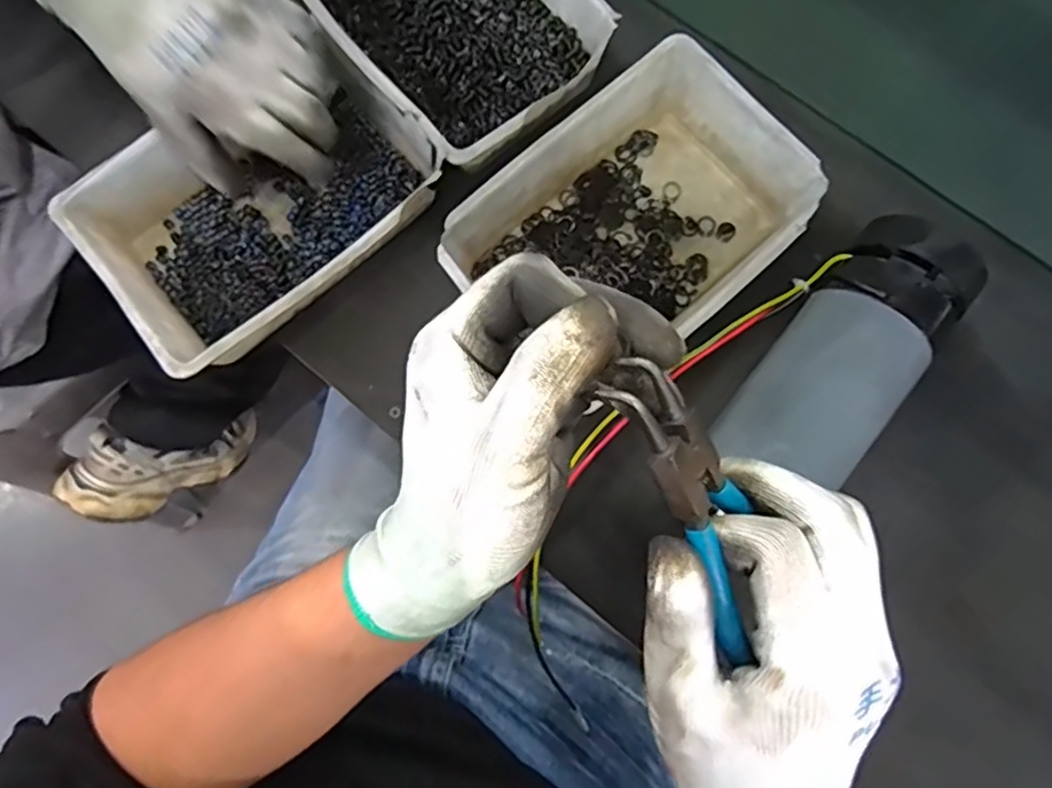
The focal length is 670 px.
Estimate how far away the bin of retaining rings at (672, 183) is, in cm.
40.6
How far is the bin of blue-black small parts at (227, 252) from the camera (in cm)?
41.9
